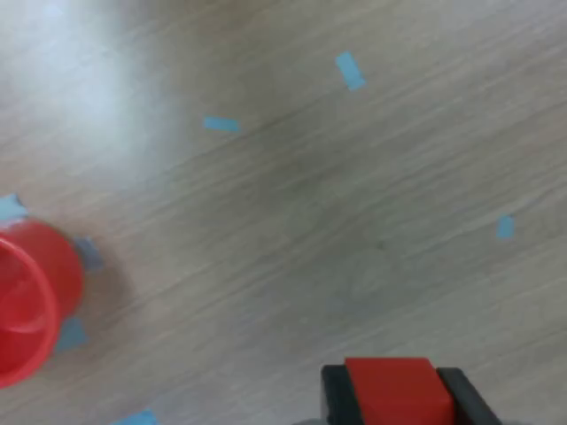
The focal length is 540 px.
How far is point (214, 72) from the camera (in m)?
0.355
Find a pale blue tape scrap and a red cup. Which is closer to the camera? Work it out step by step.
Pale blue tape scrap: at (345, 61), depth ≈ 35.7 cm
Red cup: at (40, 261), depth ≈ 30.4 cm
Compare the depths: 30.4 < 35.7
Answer: red cup
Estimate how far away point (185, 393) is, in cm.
39.5
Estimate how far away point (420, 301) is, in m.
0.390
